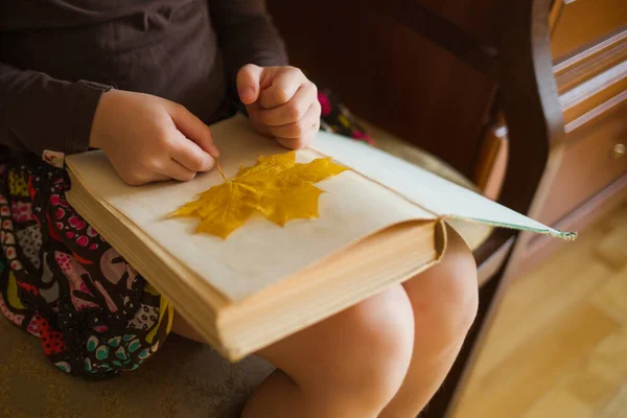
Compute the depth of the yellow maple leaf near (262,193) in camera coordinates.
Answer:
around 0.671 m
